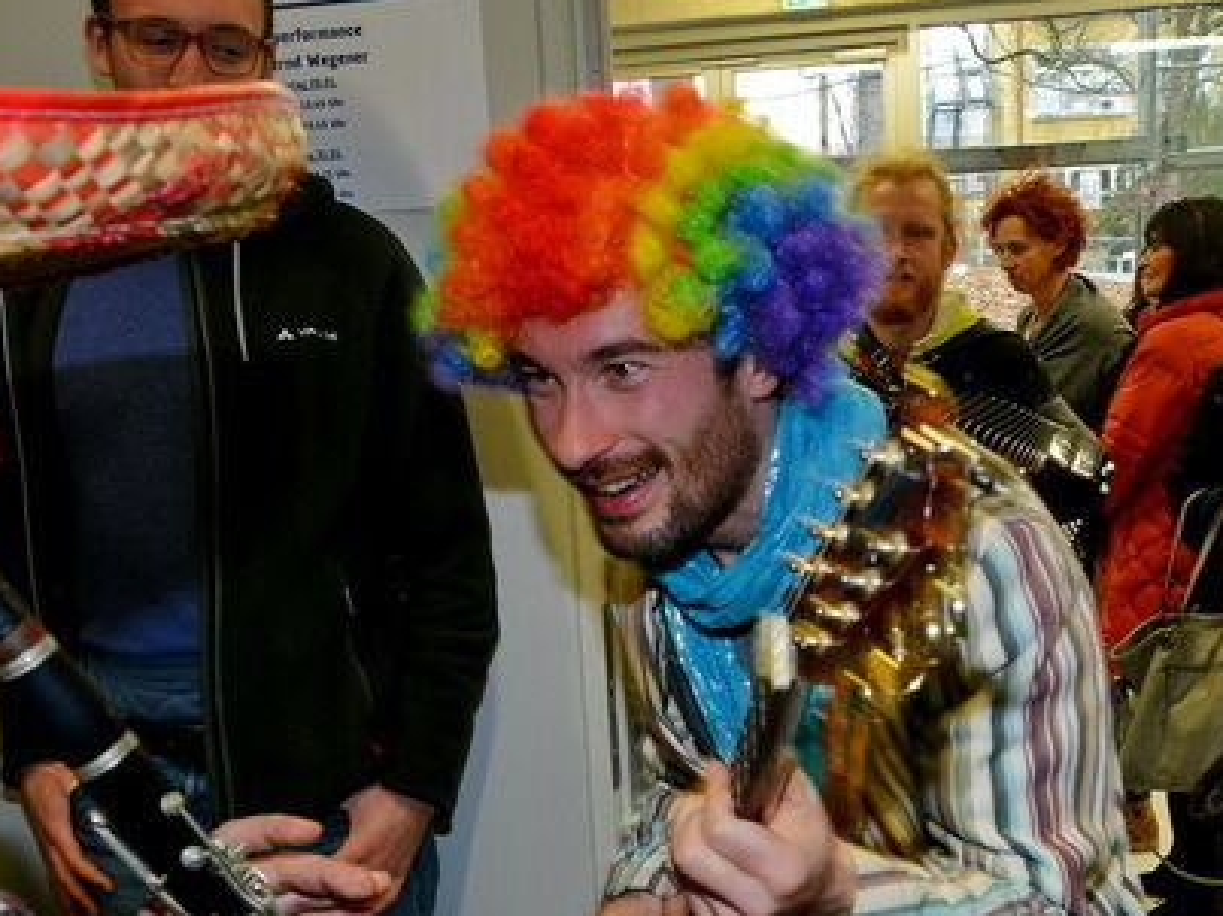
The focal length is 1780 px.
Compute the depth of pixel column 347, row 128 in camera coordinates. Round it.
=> 1.6 meters
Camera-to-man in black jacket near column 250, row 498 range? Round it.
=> 1.4 meters
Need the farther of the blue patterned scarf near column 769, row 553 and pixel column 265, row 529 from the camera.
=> pixel column 265, row 529
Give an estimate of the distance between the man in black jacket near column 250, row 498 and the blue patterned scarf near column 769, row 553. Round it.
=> 0.5 meters
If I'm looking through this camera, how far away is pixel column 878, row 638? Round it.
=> 0.9 meters
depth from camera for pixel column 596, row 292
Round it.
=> 1.2 meters
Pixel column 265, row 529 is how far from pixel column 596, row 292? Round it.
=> 0.4 meters
